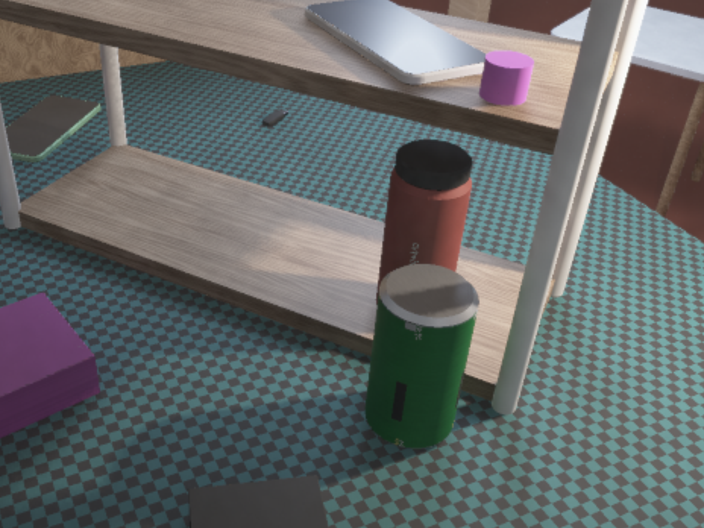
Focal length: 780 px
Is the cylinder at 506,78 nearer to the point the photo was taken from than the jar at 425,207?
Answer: yes
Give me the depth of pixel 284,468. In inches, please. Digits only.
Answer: 21
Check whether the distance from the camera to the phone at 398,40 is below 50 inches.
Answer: yes
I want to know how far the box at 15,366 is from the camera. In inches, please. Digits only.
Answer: 22
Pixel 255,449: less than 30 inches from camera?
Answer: yes
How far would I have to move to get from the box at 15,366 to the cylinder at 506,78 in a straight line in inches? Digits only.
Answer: 15
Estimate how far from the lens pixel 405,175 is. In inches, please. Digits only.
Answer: 23
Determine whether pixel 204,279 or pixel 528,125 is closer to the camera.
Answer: pixel 528,125
